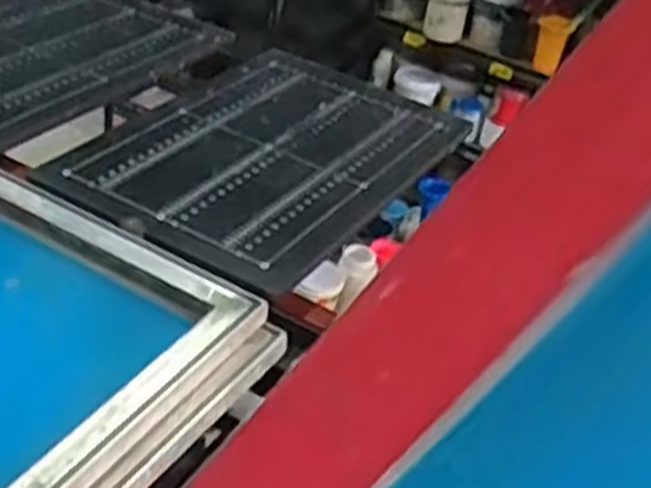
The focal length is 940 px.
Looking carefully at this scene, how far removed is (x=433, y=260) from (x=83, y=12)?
145.3cm

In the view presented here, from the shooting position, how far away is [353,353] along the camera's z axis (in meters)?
0.257

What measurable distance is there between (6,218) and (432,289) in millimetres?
781

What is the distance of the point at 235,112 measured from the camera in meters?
1.388

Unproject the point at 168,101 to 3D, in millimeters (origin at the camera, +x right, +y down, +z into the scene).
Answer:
(-233, -212, 1392)

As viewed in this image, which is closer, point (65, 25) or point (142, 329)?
point (142, 329)

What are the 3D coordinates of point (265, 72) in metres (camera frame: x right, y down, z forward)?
(-0.095, -0.275, 1.509)

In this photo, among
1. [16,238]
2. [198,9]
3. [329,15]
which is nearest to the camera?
[16,238]

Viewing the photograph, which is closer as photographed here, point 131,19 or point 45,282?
point 45,282

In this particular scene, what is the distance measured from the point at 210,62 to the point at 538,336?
1.333 metres

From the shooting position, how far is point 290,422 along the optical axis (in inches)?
10.61

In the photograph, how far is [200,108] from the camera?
139.1 centimetres

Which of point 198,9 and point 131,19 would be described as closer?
point 131,19

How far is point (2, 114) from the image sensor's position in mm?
1286

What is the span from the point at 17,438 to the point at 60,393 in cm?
5.5

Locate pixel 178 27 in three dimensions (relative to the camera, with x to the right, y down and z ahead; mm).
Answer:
(-247, -363, 1579)

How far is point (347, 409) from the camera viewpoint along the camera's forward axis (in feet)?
0.858

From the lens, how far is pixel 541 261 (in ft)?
0.801

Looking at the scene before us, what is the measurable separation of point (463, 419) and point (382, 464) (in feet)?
0.090

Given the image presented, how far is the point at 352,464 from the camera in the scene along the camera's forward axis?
266 millimetres

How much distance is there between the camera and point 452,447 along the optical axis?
10.16 inches

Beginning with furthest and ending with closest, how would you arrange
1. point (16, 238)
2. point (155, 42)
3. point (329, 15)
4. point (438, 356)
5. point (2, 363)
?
point (329, 15), point (155, 42), point (16, 238), point (2, 363), point (438, 356)

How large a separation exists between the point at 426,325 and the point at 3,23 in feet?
4.696
